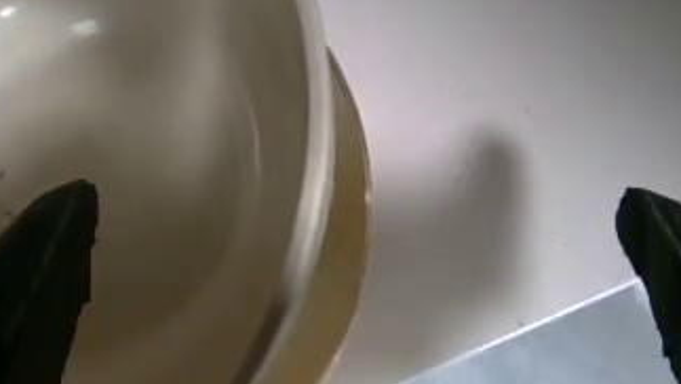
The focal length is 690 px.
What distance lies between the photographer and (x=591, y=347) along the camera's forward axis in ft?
1.790

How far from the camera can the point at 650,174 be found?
0.528 feet

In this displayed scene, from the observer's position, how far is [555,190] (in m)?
0.168

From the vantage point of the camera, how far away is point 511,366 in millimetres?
556
